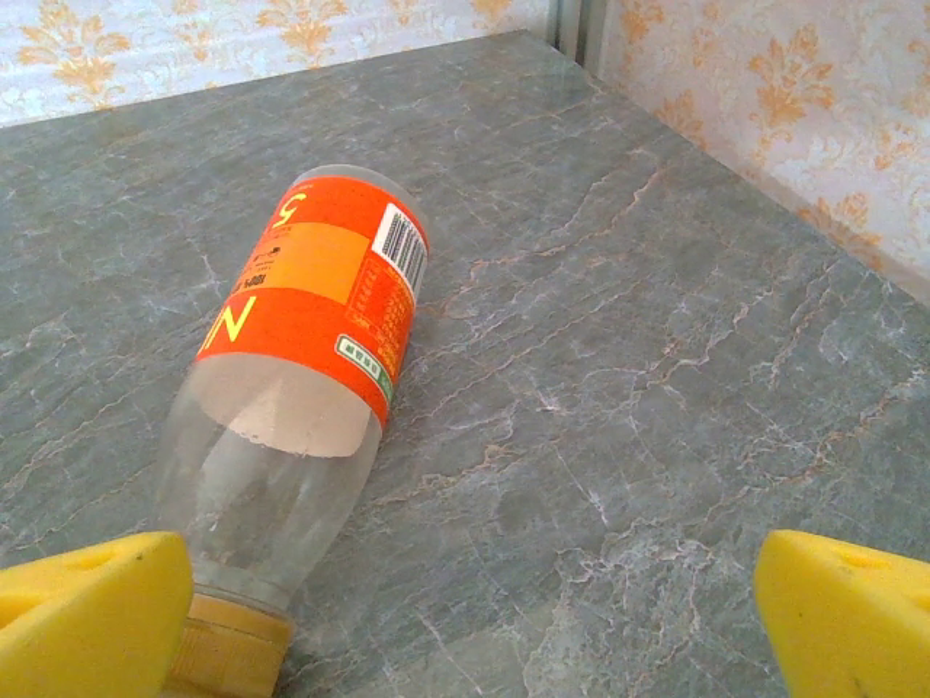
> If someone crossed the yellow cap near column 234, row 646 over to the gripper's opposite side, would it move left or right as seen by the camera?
right
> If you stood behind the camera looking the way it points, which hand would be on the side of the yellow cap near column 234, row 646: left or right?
left
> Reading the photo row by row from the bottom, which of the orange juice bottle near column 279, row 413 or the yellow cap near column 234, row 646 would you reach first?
the yellow cap
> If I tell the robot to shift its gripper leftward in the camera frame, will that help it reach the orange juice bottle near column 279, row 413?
yes
